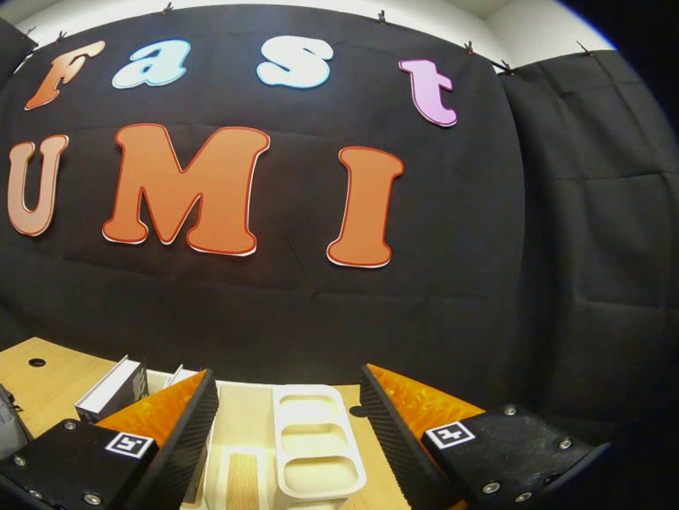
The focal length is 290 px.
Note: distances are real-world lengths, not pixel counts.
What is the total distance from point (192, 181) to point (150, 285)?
28.8cm

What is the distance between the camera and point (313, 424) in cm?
31.7

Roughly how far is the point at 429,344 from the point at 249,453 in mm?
564

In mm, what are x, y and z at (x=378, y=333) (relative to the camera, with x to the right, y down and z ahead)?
(105, 225, 699)

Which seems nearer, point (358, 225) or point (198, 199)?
point (198, 199)

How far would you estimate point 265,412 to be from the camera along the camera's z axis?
14.77 inches

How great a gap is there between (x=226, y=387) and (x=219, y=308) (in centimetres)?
27.0

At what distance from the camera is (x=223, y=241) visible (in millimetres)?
559

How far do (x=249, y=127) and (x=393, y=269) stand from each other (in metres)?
0.494

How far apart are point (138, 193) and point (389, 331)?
712 millimetres

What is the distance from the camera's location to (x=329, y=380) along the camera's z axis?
69.7 centimetres

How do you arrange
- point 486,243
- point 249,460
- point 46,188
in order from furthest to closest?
1. point 486,243
2. point 46,188
3. point 249,460

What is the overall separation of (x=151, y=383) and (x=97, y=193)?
494 mm

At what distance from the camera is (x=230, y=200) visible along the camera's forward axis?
1.792ft

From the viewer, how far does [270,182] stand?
1.852 feet

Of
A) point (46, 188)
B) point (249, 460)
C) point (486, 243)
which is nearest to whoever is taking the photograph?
point (249, 460)

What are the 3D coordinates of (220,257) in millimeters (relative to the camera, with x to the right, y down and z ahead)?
(-254, 6, 566)

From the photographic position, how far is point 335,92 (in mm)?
579

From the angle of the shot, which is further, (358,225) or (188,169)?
(358,225)

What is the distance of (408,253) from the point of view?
2.232 feet

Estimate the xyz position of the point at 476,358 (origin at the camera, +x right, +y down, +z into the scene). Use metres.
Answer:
(0.465, 0.369, 0.792)

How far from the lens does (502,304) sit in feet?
2.573

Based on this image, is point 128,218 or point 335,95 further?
point 335,95
